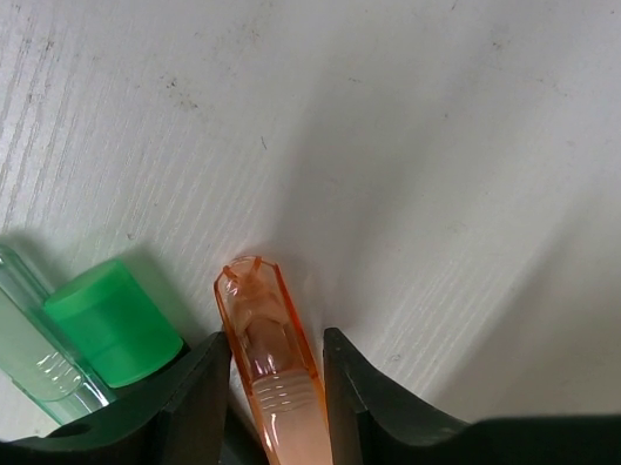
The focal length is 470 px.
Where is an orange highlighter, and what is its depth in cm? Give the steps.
Pixel: (275, 364)
Edges: (242, 380), (313, 357)
Span in pixels = √((313 - 242)² + (380 - 357)²) = 75 px
True span ≈ 2.2 cm
Depth = focal length × true span / span in pixels = 470 × 2.2 / 75 = 13.8 cm
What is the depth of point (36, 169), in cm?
12.4
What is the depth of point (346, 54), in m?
0.119
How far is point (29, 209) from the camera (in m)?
0.128
